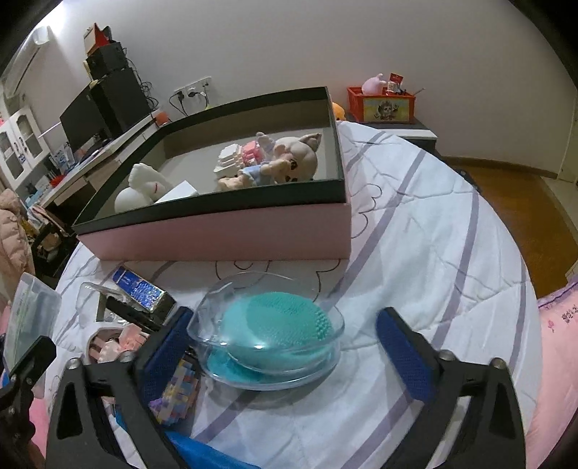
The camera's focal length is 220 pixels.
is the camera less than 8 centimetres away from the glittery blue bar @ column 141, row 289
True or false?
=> false
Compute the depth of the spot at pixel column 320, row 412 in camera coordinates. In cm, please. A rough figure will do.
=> 9 centimetres
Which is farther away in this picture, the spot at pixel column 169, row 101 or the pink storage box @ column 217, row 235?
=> the spot at pixel column 169, row 101
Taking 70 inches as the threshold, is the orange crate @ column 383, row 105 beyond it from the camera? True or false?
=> false
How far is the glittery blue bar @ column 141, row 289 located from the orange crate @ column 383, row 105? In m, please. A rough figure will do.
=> 1.18 metres
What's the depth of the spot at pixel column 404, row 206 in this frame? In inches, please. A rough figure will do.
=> 6 inches
